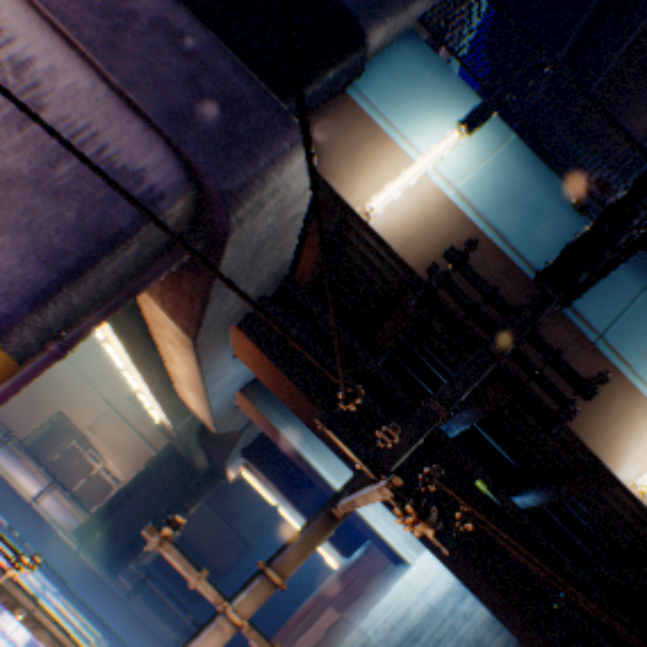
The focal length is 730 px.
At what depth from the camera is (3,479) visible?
28034 mm

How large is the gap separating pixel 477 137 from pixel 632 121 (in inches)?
685

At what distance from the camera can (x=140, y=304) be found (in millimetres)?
12983

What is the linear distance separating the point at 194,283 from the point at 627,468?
6.33m

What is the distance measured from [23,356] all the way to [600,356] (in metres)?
7.09

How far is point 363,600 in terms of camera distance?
719 inches

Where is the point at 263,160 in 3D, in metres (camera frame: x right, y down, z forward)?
(-0.64, -1.87, 8.86)

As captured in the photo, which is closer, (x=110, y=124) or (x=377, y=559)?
(x=110, y=124)

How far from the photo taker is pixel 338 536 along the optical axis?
90.9ft

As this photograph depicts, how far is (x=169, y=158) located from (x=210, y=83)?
1.05 m

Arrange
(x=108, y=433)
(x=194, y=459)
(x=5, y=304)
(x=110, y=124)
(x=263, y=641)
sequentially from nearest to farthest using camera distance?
(x=263, y=641) → (x=5, y=304) → (x=110, y=124) → (x=194, y=459) → (x=108, y=433)

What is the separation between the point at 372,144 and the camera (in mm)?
9931

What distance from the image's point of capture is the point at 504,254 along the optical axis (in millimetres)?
9665

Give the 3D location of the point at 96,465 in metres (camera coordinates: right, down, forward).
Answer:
(-14.31, 9.38, 48.60)

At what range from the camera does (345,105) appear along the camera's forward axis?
1006 centimetres

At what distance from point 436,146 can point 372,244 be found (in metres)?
1.60

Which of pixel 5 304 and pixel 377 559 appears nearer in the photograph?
pixel 5 304

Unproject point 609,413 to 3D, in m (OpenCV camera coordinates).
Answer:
(3.79, 1.19, 9.15)

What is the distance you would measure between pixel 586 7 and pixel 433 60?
14388mm

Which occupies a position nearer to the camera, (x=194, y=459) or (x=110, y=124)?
(x=110, y=124)

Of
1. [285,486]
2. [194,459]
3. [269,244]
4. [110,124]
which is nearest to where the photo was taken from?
[110,124]

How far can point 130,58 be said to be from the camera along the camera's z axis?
29.4 feet

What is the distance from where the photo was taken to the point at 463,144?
10.0 metres
